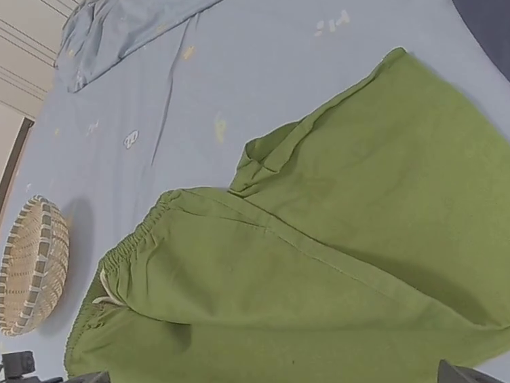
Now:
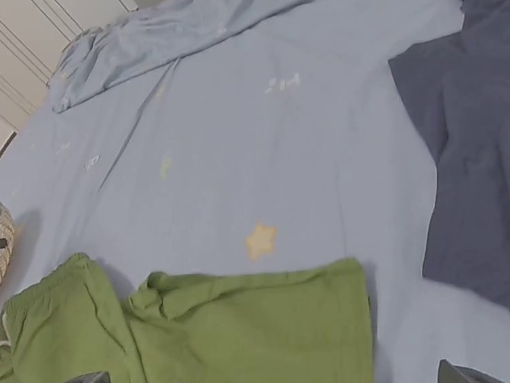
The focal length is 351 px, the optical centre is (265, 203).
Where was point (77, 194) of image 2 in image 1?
[125, 176]
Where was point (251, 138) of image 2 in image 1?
[312, 91]
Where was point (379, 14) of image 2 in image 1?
out of view
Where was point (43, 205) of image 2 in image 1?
[89, 192]
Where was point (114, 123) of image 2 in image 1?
[145, 94]
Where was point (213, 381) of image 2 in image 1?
[337, 350]
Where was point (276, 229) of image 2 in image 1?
hidden
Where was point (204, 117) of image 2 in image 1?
[249, 74]
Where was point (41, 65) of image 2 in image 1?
[41, 47]
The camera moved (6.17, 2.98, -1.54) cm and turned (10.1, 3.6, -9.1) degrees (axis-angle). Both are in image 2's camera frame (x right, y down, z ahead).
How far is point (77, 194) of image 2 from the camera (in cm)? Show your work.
Match in image 1: (125, 176)
Lens distortion: too large to triangulate
Depth by eye ≈ 58.9 cm
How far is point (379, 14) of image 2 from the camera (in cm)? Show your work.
Match in image 1: out of view, so can't triangulate
Depth by eye ≈ 45.9 cm
